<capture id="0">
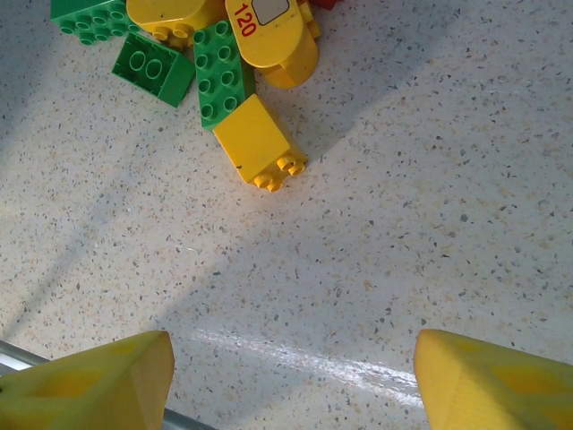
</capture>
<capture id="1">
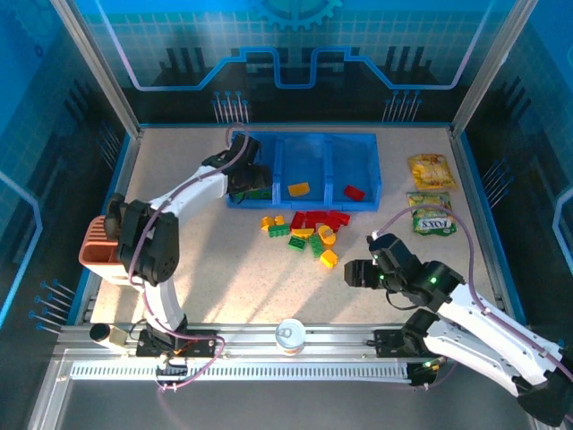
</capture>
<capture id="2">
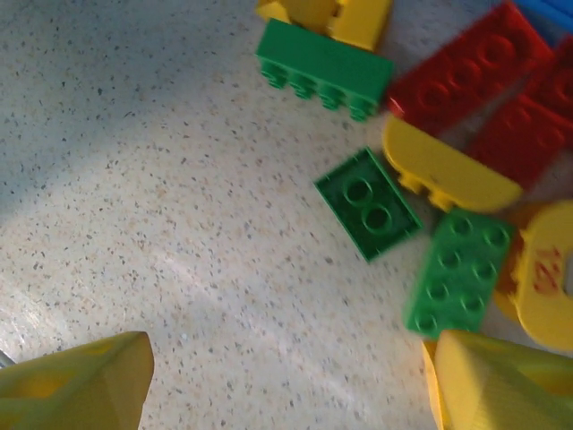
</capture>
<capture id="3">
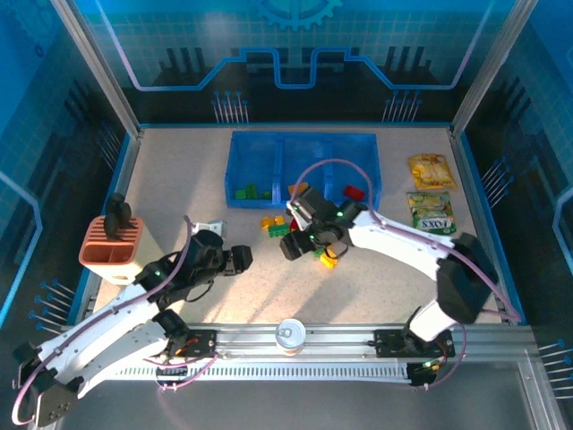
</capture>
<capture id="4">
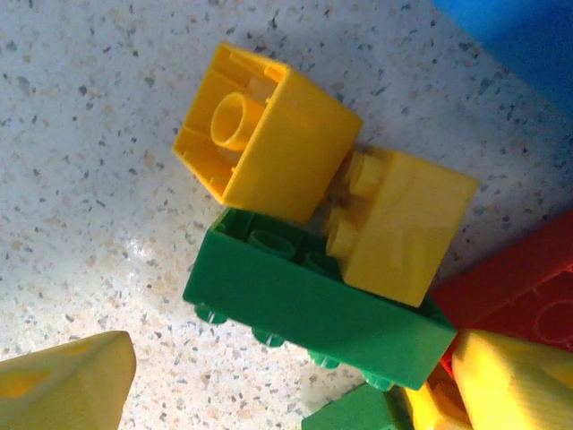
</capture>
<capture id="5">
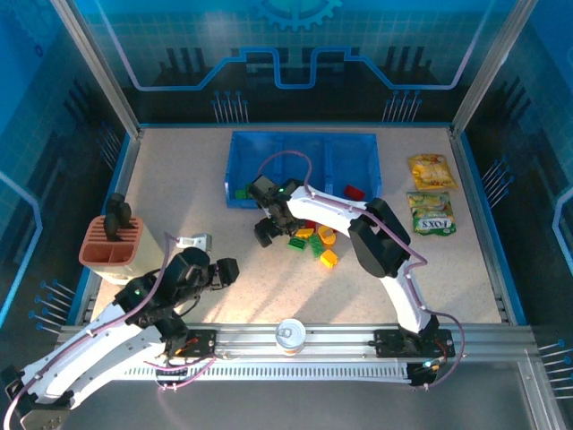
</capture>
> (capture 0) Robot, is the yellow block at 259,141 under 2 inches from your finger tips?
no
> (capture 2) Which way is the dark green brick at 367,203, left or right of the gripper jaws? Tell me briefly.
Confirmed: right.
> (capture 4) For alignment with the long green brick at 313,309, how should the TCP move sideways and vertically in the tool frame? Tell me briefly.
Approximately 0.2 inches right and 0.7 inches up.
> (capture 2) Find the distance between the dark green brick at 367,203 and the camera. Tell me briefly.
6.6 inches.
